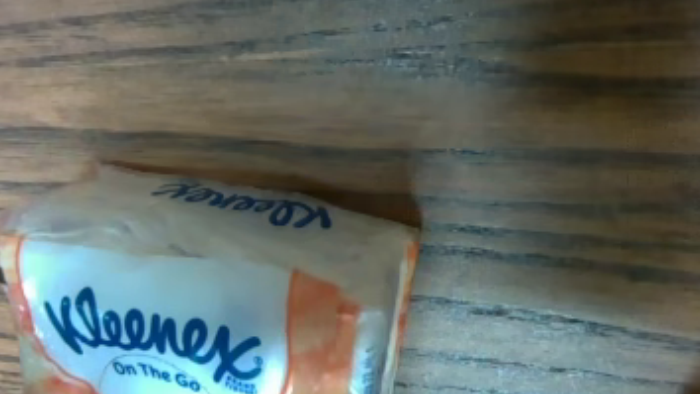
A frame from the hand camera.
depth reading for the spot at pixel [186, 92]	0.09 m
the spot at pixel [629, 107] depth (from camera)	0.08 m
straight-line distance the spot at pixel [352, 383] to the spot at pixel [48, 377]	0.04 m
